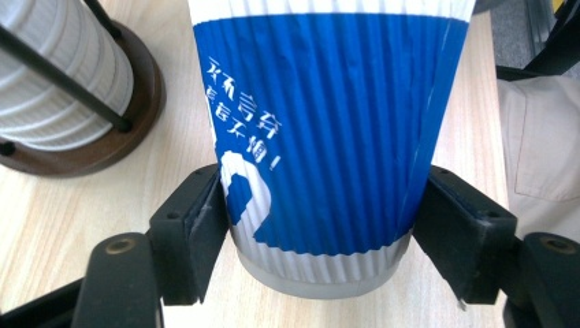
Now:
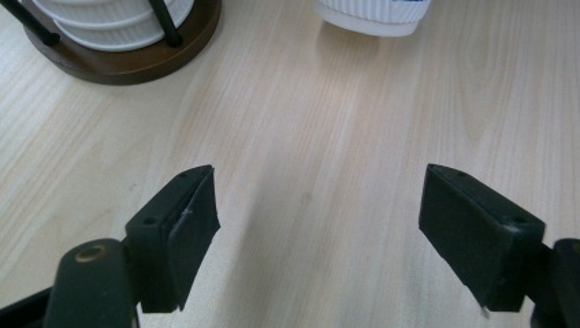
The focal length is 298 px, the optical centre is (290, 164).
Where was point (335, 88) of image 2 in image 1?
hidden
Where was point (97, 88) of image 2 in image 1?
[64, 182]
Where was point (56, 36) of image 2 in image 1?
[10, 144]
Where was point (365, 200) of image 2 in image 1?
hidden
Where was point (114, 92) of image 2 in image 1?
[80, 183]
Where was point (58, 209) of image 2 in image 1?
hidden
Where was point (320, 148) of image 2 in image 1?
hidden
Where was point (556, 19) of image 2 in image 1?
hidden
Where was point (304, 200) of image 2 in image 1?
hidden
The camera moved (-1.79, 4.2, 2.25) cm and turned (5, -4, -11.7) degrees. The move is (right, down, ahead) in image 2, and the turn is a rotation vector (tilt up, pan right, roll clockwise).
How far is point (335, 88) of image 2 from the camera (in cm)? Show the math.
In image 1: hidden, so can't triangulate
Estimated depth ≈ 17.1 cm
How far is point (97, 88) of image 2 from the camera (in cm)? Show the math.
In image 1: (64, 182)
Lens distortion: small
Without the rotation = (64, 182) rotated by (-5, 4, 11.7) degrees = (93, 164)
Parallax in y = 164 - 88 = 76 px
Pixels from centre = 164 - 164 = 0 px
Depth = (focal length * move down - pixels from centre * move ahead) / parallax = (298 * 4.2 - 0 * 2.25) / 76 = (1251.6 - 0) / 76 = 1251.6 / 76 = 16.5 cm
